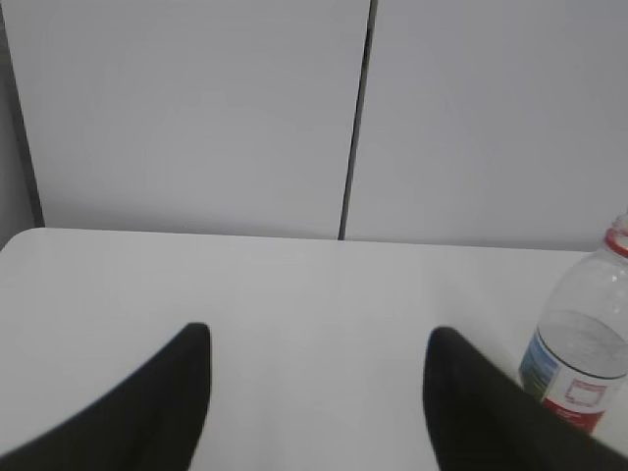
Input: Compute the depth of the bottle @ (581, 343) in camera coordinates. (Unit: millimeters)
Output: ~314 millimeters.
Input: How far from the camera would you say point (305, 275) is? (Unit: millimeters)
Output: ~567 millimeters.
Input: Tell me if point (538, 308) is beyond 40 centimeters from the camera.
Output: Yes.
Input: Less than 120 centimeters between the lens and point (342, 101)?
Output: Yes.
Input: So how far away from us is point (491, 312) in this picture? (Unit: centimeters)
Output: ~53.8 centimeters.
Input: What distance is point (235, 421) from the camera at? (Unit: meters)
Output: ~0.390 meters.
